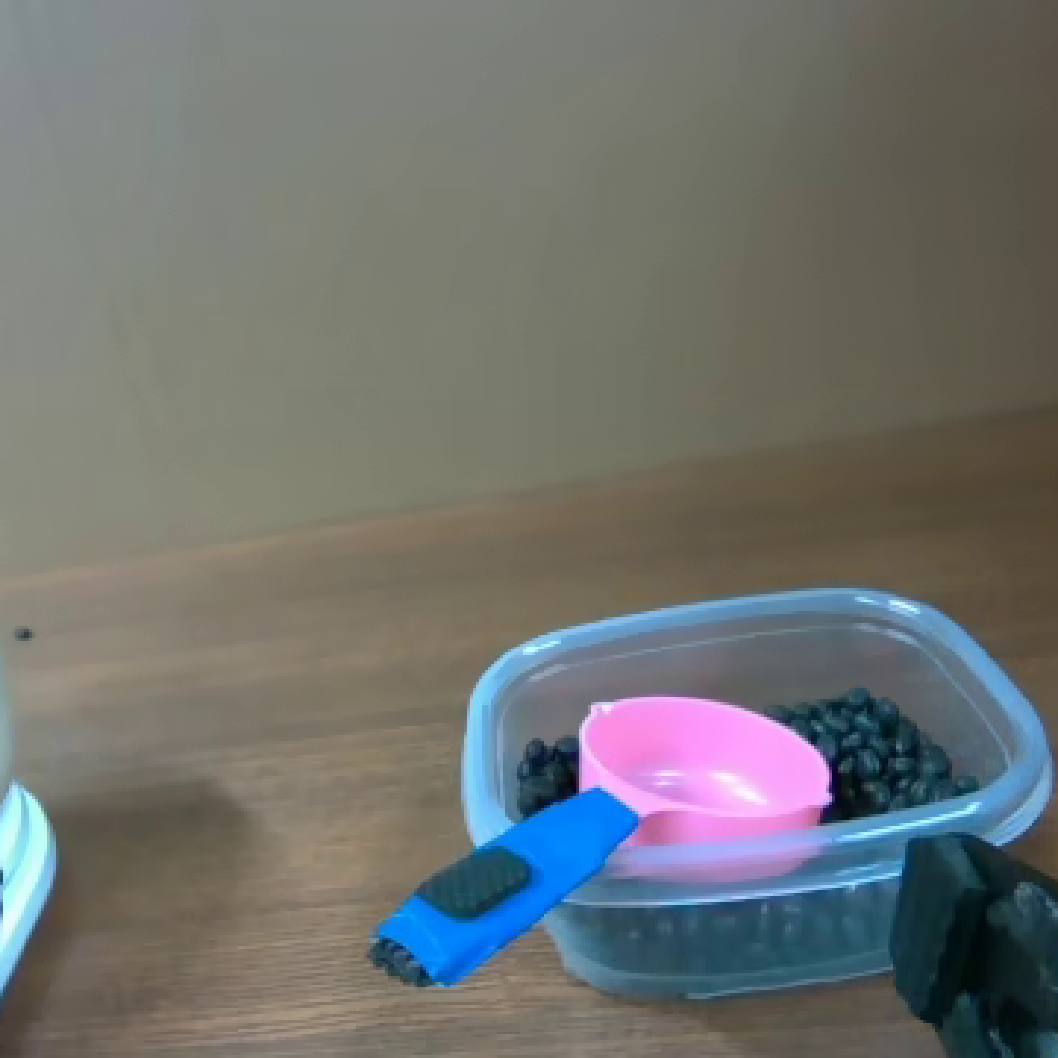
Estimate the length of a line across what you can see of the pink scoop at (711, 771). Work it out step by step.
Actual span ≈ 7.4 cm
Edges: (580, 771), (827, 771)
Span in the image = 827 - 580 = 247 px
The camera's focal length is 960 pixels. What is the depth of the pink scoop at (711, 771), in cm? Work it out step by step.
Distance from the camera = focal length × actual span / span in the image = 960 × 7.4 / 247 = 28.8 cm
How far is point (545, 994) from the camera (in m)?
0.294
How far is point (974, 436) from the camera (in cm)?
58.2
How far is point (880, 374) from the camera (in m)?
0.591
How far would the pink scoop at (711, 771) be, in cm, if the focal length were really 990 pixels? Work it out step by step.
Distance from the camera = focal length × actual span / span in the image = 990 × 7.4 / 247 = 29.7 cm
